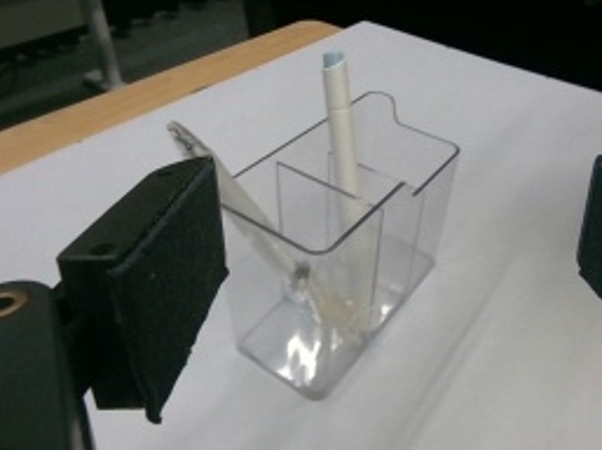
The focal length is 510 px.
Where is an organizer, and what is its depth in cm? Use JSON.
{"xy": [331, 258], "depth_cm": 19.3}
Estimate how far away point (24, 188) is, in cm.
36.4
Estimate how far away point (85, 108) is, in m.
0.490
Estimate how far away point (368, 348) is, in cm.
27.9
